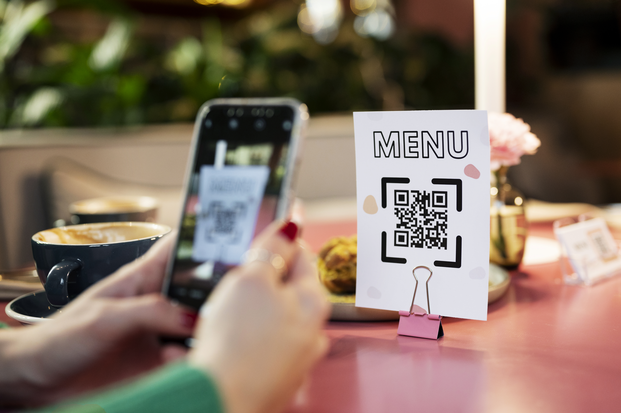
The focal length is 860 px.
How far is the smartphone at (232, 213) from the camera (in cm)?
50.8
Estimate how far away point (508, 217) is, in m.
0.81
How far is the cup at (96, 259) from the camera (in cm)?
66.3
